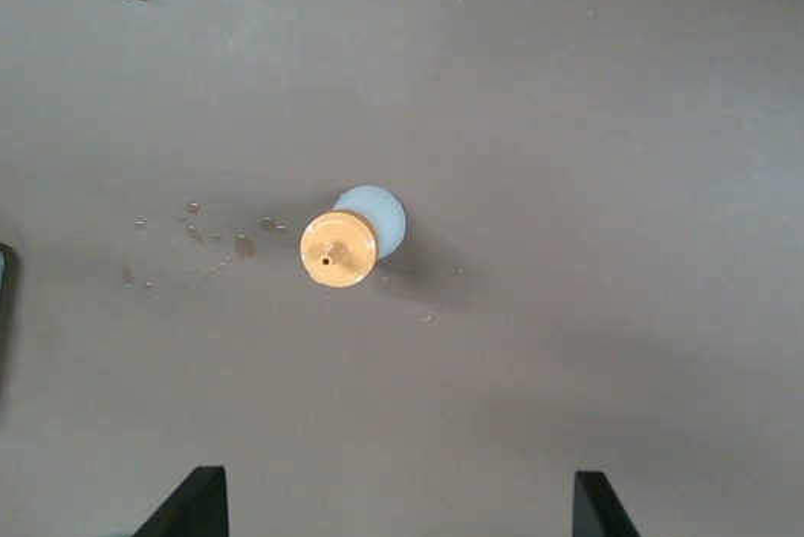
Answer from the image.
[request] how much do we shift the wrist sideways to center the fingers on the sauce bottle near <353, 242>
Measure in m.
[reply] Approximately 0.049 meters left.
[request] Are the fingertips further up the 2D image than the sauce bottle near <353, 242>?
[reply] No.
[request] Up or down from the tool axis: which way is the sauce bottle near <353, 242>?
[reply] It's up.
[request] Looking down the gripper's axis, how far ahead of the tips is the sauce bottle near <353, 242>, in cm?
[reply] Something like 25.3 centimeters.
